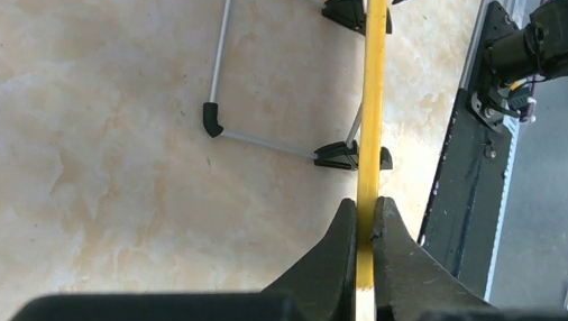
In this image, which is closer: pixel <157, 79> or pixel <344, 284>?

Pixel <344, 284>

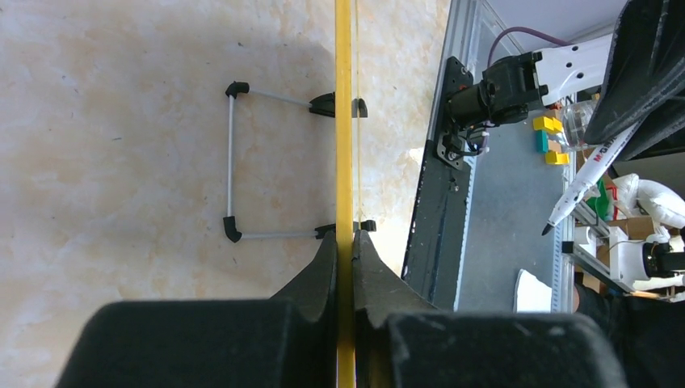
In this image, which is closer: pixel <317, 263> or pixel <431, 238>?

Pixel <317, 263>

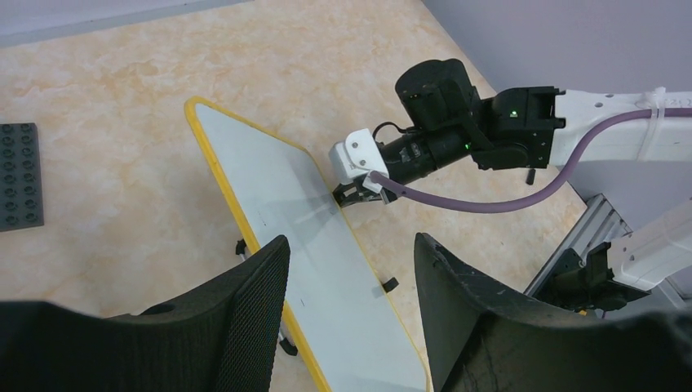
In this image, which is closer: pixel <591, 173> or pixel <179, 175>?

Pixel <179, 175>

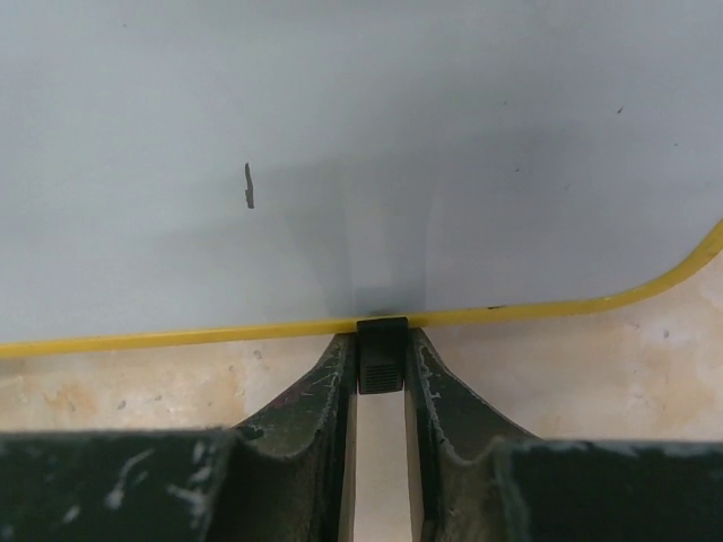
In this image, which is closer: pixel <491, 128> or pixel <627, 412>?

Pixel <491, 128>

